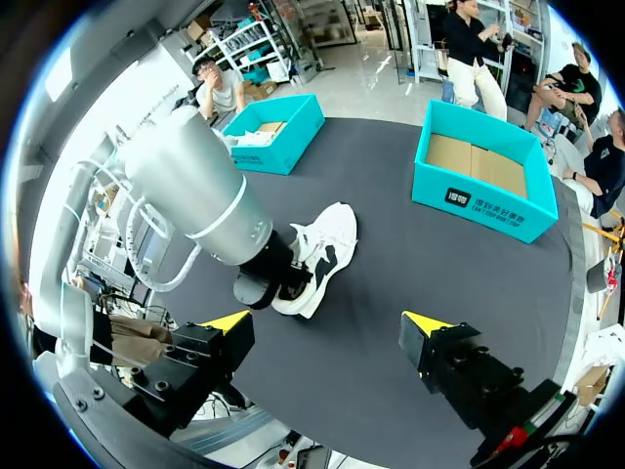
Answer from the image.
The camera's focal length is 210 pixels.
> Now determine: the teal shoebox @ (483, 200) or the point at (161, 150), which is farther from the camera?
the teal shoebox @ (483, 200)
> Find the distance between the point at (473, 290) and the teal shoebox @ (483, 200). (in mm)
around 198 millimeters
> The point at (496, 241) and the point at (335, 191): which of them is farther from the lens?
the point at (335, 191)
> What distance separates the point at (456, 107) from the camera in mm?
around 414 millimeters
> How much more distant than the point at (440, 152) is the point at (271, 79) in mm?
around 2281 millimeters
> Please verify whether the lens is less than 200 millimeters from the point at (473, 290).
no
> Please determine how far apart the point at (496, 241) and the point at (335, 191) are. (in mm)
around 458 millimeters
